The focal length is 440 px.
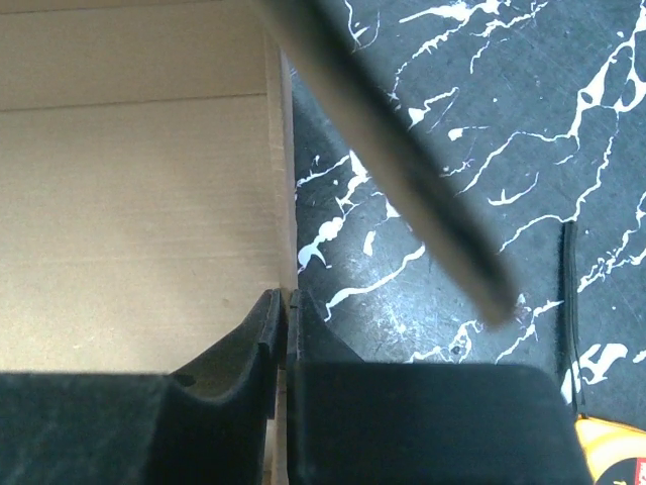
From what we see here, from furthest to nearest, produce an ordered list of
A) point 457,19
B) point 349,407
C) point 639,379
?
1. point 457,19
2. point 639,379
3. point 349,407

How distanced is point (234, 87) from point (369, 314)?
12.0 cm

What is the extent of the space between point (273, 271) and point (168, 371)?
0.223ft

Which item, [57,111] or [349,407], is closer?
[349,407]

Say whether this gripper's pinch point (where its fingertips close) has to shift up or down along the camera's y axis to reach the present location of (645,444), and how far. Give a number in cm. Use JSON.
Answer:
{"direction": "down", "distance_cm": 6.0}

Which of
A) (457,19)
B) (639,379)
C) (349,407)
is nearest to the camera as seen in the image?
(349,407)

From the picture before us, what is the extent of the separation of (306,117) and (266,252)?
0.07 meters

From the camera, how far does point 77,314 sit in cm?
20.5

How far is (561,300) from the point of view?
0.20 m

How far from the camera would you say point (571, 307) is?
7.87 inches

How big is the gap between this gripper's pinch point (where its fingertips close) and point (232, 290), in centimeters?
5.9

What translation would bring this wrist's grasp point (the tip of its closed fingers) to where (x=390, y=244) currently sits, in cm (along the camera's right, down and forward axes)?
(4.4, -1.8, 5.9)

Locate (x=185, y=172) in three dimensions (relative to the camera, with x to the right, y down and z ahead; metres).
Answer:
(-0.065, -0.033, 0.205)

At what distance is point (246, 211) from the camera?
20.1cm

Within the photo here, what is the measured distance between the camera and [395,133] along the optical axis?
0.707ft

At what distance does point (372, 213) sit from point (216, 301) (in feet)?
0.28

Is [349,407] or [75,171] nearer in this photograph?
[349,407]

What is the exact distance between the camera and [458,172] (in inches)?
8.34

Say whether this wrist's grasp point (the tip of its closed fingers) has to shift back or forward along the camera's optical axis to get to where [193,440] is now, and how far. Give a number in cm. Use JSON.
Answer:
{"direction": "back", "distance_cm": 10.9}

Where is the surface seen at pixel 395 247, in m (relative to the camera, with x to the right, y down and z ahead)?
(0.034, 0.002, 0.208)

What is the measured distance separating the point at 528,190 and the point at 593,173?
0.03 meters

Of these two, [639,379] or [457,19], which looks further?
[457,19]

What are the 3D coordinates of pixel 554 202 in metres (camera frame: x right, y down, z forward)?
(0.109, -0.019, 0.209)

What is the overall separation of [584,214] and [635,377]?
0.247ft

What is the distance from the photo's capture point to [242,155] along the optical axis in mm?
203

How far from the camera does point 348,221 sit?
0.21m

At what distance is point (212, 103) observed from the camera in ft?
0.67
